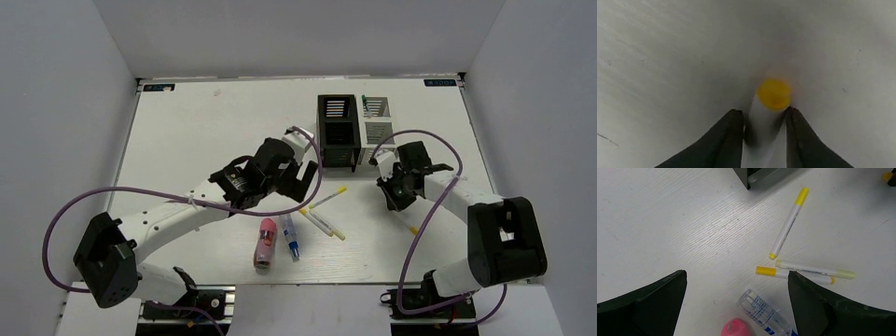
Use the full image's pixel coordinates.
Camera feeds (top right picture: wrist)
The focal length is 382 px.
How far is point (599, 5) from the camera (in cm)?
12.8
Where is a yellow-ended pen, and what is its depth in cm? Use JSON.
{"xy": [775, 92], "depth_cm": 14.1}
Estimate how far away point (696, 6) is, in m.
0.128
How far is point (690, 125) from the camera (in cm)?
15.0
